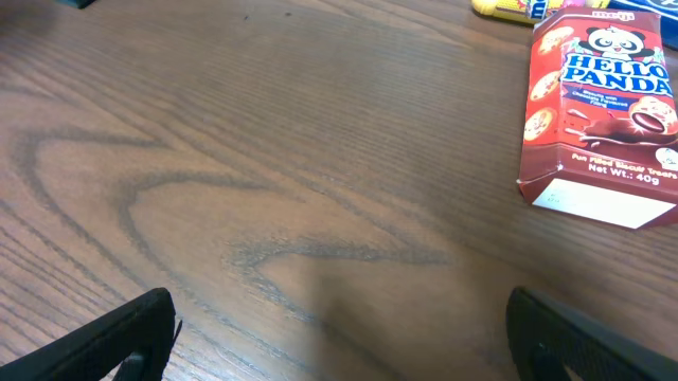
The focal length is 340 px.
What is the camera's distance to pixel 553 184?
0.600ft

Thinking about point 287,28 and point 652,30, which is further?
point 287,28

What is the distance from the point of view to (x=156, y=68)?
278 millimetres

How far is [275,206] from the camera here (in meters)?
0.212

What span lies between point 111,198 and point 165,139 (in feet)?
0.173

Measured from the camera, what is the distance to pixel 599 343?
6.5cm

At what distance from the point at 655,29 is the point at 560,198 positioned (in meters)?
0.129

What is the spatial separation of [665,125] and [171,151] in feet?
0.949

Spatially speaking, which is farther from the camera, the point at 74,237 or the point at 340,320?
the point at 74,237

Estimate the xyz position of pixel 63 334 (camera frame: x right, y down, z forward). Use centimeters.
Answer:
(-14.3, 7.7, 17.8)

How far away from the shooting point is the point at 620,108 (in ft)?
0.602

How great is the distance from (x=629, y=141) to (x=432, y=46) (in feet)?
0.518

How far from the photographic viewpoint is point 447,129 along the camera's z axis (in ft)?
0.778

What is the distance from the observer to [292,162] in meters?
0.228

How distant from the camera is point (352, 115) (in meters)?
0.246

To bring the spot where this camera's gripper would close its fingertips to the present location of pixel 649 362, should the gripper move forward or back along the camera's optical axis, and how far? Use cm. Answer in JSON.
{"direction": "back", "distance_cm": 3.4}

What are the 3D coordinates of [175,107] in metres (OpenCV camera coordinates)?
(-0.120, -0.061, 0.256)

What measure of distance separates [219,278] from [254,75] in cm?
16.0

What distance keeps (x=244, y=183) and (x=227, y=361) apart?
0.103m

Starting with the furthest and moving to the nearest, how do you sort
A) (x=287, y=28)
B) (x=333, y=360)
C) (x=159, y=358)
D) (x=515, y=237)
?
(x=287, y=28)
(x=515, y=237)
(x=333, y=360)
(x=159, y=358)

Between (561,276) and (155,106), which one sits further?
(155,106)

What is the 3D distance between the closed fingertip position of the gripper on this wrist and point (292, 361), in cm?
9.2

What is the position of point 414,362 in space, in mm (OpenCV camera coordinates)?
(39, 85, 167)

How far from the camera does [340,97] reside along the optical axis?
255 millimetres

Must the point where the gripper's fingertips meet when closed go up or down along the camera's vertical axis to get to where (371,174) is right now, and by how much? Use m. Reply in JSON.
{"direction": "up", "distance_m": 0.044}

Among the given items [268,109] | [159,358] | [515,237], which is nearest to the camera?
[159,358]

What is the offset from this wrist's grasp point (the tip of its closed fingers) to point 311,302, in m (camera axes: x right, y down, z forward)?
(-0.013, 0.026, 0.088)
